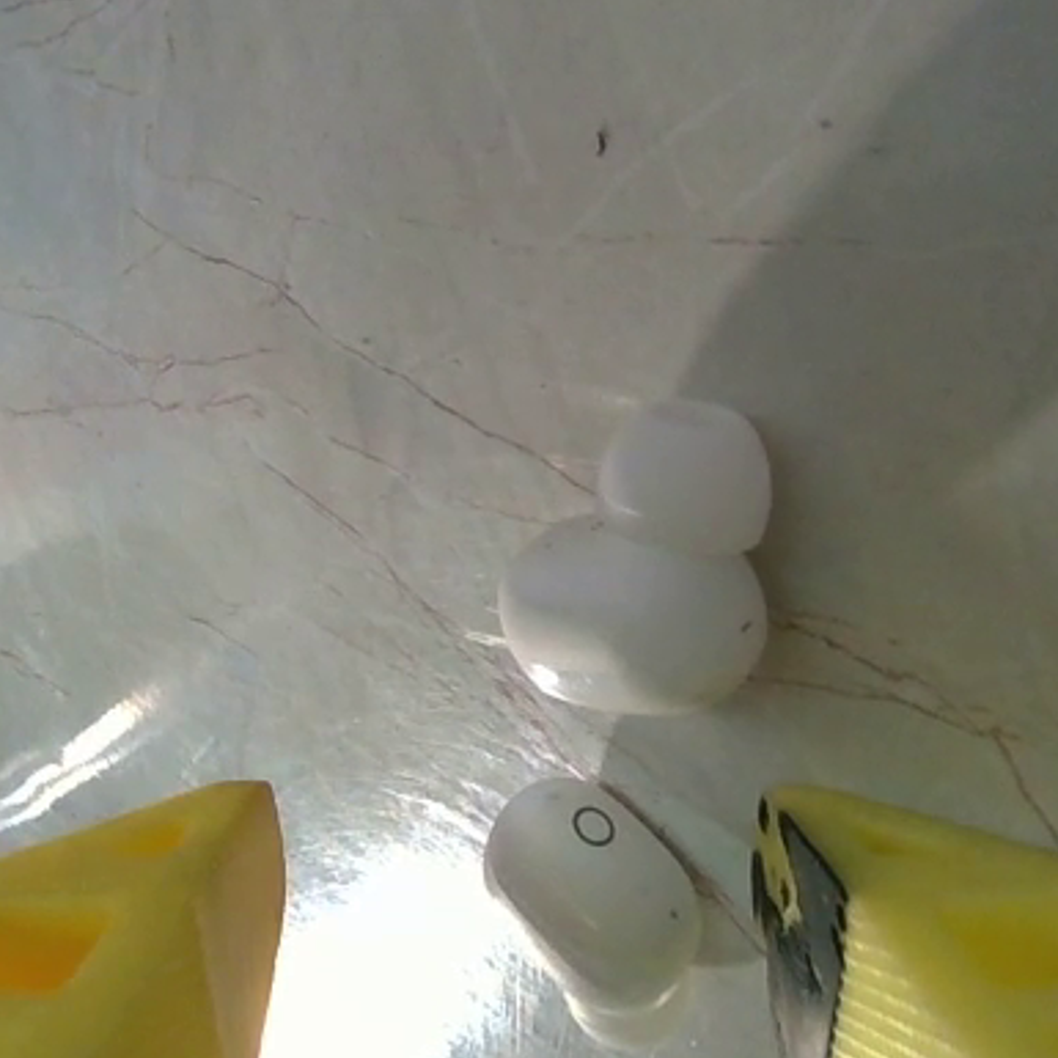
Operator: i need the depth for the white earbud seen at (603, 897)
Robot: 3.9 in
Operator: What's the real length of the white earbud seen at (603, 897), longest dimension?
Robot: 1.0 in
Operator: The white earbud seen at (603, 897) — how wide is it in reality?
Robot: 0.6 in
